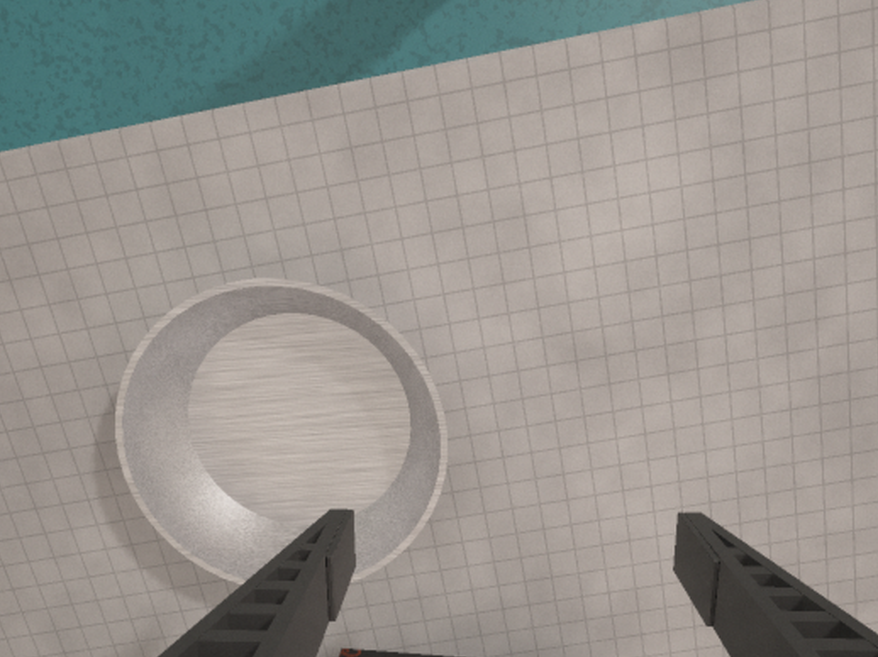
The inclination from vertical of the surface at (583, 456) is 90 degrees.
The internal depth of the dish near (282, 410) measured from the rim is 28 millimetres.
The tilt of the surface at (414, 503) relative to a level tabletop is 66 degrees.
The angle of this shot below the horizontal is 80 degrees.
